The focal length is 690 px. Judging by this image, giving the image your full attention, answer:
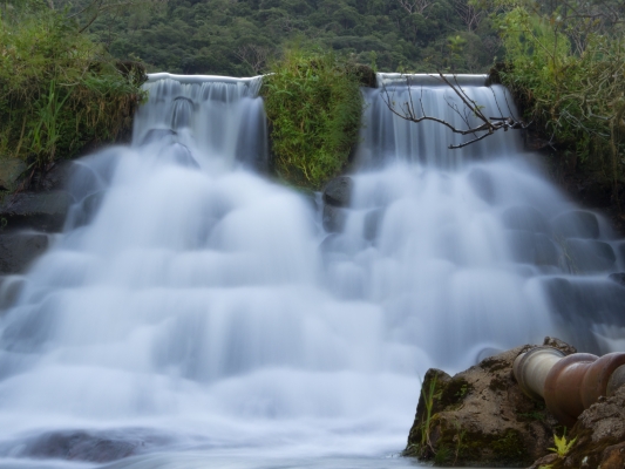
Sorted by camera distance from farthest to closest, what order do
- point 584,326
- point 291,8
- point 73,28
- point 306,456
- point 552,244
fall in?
point 291,8 > point 73,28 > point 552,244 > point 584,326 > point 306,456

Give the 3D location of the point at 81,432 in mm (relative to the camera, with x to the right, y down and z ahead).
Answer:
(-1556, 1331, 4686)

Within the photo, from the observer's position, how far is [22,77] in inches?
350

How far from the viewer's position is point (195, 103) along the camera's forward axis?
33.6ft

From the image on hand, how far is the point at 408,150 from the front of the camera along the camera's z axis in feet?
32.4

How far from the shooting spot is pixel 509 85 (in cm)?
1035

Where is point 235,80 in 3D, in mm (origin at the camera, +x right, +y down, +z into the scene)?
(-1198, -2386, 10755)

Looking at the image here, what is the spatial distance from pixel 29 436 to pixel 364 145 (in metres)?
6.48

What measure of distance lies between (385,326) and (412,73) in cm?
556

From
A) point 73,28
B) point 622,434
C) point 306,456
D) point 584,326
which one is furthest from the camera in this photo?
point 73,28

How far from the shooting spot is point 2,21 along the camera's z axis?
9.38 metres

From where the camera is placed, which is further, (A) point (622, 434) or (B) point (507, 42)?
(B) point (507, 42)

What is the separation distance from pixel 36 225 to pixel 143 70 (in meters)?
3.33

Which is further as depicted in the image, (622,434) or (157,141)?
(157,141)

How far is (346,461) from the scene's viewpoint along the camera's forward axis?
3.96 meters

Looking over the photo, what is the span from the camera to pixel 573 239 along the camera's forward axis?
8.26 m

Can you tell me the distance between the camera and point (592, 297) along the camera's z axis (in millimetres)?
7074

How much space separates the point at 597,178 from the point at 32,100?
756 cm

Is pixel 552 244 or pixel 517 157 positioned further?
pixel 517 157

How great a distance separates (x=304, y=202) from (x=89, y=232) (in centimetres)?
264

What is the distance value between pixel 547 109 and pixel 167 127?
5.38 metres

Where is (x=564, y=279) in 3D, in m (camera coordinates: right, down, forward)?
(2.65, 0.47, 7.28)

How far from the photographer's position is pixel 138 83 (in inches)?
395
